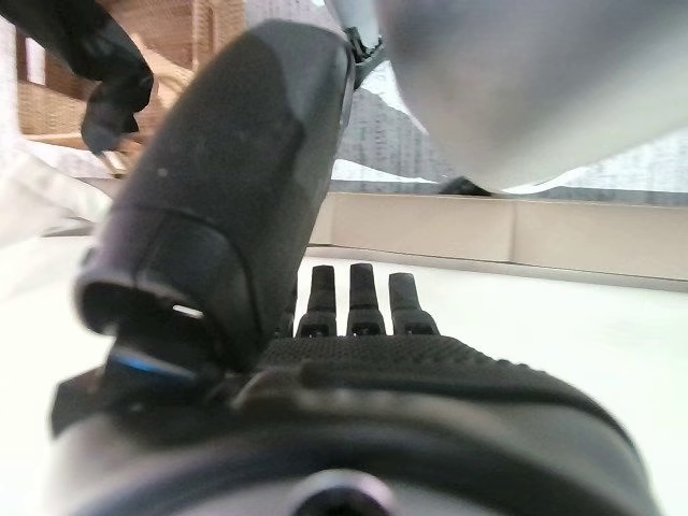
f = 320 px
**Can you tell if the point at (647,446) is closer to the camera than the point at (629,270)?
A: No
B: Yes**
B

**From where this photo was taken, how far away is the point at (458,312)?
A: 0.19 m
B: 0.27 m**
B

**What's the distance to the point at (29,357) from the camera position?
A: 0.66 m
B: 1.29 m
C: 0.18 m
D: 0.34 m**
D

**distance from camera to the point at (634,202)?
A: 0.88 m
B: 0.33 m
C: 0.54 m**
C

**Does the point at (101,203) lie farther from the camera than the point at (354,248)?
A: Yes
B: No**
A

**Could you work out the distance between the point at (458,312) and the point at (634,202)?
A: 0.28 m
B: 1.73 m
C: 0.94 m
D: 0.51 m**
D

